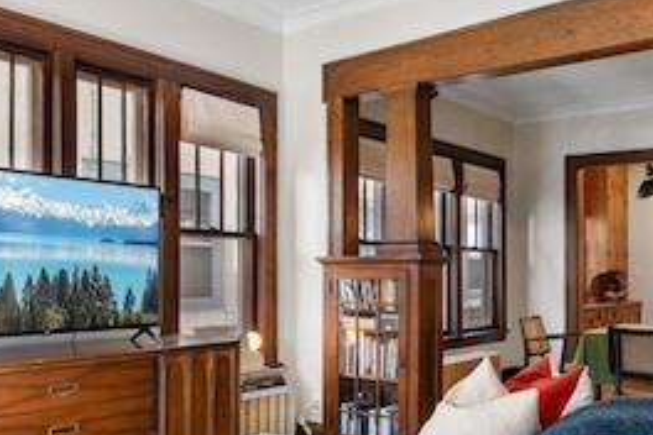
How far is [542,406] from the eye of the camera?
2.64m

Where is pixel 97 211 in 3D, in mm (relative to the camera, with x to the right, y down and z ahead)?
(-1139, -20, 3829)

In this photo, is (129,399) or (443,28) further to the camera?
(443,28)

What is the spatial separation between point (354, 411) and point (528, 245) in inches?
143

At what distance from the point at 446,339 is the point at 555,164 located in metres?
2.26

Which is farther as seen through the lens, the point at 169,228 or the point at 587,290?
the point at 587,290

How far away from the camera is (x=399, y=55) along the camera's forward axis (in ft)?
15.7

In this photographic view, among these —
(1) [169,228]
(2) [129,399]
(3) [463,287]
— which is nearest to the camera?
(2) [129,399]

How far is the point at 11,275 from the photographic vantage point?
3442 mm

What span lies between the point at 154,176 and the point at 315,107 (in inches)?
50.2

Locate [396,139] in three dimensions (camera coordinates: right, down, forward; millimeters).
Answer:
(444, -473, 4793)

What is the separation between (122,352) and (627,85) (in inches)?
196

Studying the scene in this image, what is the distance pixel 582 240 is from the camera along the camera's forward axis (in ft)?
24.7

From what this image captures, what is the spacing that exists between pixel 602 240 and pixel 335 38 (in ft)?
16.4

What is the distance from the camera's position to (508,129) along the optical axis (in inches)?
304

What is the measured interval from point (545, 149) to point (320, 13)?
11.3ft

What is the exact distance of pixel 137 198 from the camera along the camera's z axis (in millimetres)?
4039

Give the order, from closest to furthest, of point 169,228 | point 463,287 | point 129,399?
point 129,399
point 169,228
point 463,287

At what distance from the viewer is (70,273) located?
145 inches

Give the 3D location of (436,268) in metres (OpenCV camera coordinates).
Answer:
(0.69, 0.33, 4.73)

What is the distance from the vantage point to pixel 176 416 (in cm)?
372

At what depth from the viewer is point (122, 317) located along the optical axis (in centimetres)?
390
